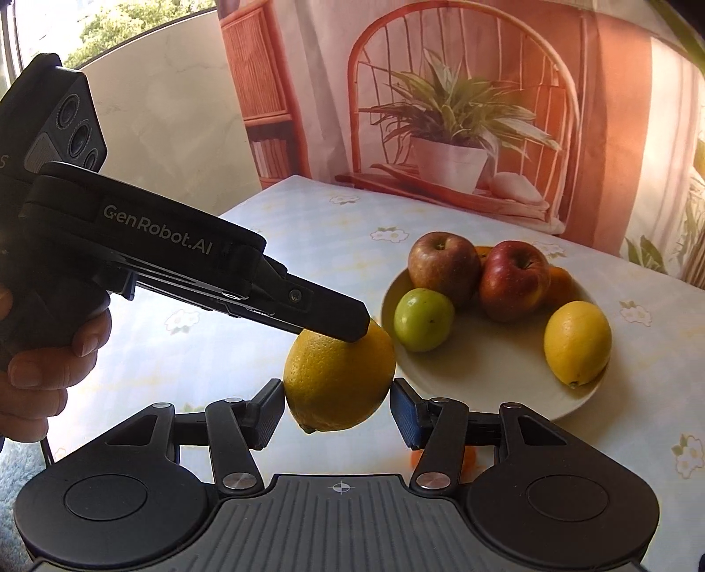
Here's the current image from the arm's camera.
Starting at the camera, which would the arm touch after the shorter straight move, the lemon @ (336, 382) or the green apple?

The lemon.

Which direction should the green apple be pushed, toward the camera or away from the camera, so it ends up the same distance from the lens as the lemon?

Toward the camera.

